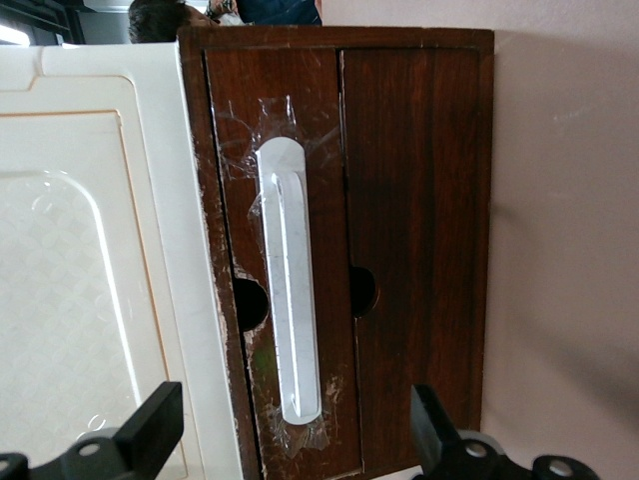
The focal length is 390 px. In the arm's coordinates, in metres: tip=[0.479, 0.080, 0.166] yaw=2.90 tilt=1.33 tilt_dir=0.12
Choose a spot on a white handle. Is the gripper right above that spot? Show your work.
White handle: at (291, 301)
Where the gripper would land: (621, 297)
Error right in the image ≈ -0.072 m
Error up in the image ≈ -0.021 m
Image right, in the arm's axes = (cos(yaw), sin(yaw)) = (cos(2.90), sin(2.90)) = (-0.971, 0.239)
Image up, in the arm's axes = (-sin(yaw), cos(yaw)) = (-0.239, -0.971)
Move = error right × image right + error up × image up = -0.072 × (-0.971, 0.239) + (-0.021) × (-0.239, -0.971) = (0.075, 0.003) m
New position = tip + move = (0.479, 0.080) + (0.075, 0.003) = (0.554, 0.083) m
Distance to move = √(0.075² + 0.003²) = 0.075 m
Lined up (within 0.02 m)? 0.075 ≥ 0.02, so no
